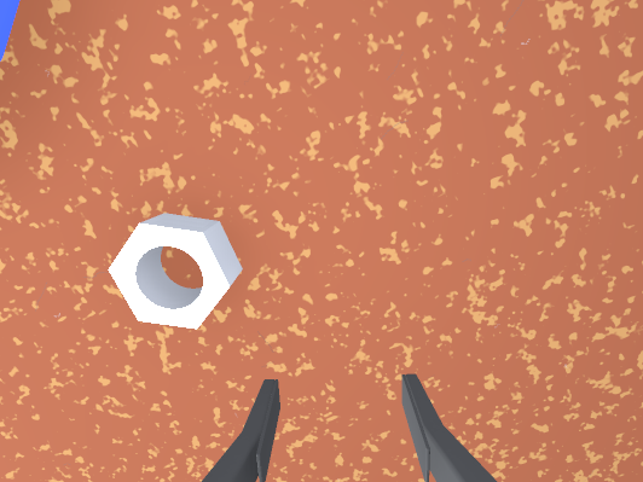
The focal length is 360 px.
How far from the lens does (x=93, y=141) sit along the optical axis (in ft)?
0.467

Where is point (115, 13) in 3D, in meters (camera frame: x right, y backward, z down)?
(-0.072, -0.131, -0.080)

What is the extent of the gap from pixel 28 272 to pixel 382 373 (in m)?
0.161

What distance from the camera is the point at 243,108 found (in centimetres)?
13.8

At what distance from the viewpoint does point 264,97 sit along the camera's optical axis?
0.448 feet

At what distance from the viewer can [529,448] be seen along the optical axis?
17.4 centimetres

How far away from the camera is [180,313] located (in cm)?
13.7

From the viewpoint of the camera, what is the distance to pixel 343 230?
14.8 cm

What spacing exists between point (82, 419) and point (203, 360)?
0.070 metres

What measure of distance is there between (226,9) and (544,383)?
20.5cm

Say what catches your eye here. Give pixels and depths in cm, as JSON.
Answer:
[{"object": "nut", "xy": [156, 284], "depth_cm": 14.6}]

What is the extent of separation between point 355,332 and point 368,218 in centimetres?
5.2

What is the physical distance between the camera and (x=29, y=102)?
0.457ft

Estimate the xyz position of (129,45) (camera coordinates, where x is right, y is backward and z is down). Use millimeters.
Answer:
(-68, -133, -70)

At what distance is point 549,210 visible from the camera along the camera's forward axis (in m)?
0.144
